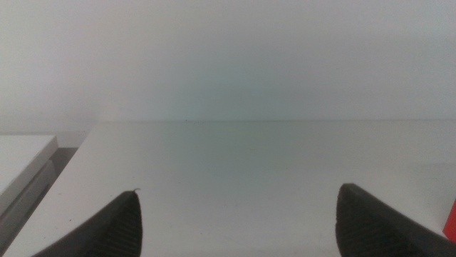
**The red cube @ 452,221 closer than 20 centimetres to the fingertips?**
No.

